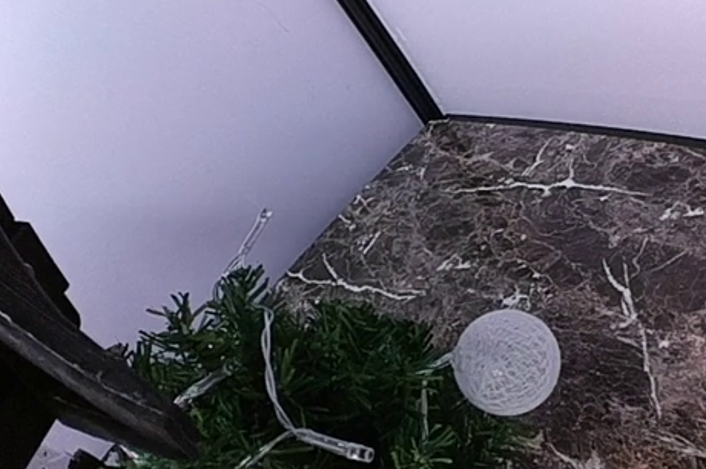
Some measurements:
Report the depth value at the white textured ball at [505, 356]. ~9.1 inches
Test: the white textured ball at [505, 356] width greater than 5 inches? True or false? false
